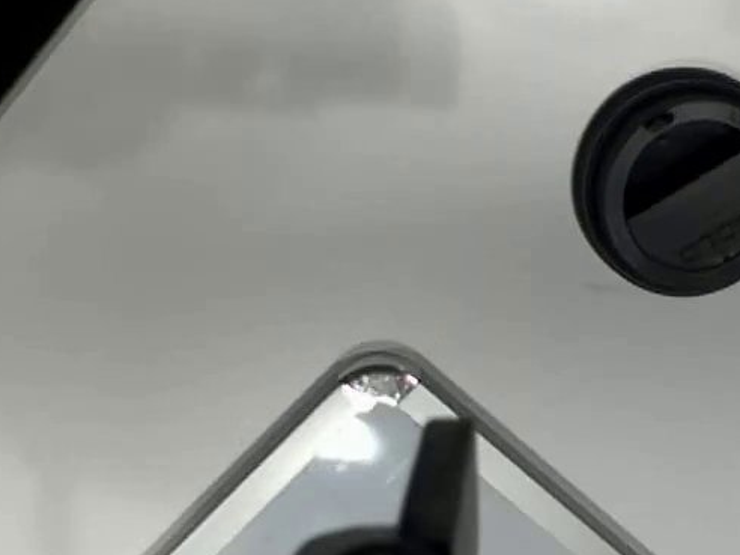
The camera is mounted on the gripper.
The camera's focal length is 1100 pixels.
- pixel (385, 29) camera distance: 36.4cm
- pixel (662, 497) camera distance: 42.1cm
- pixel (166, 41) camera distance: 36.5cm
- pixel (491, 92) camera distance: 37.1cm
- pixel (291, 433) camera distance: 40.8cm
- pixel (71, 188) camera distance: 38.0cm
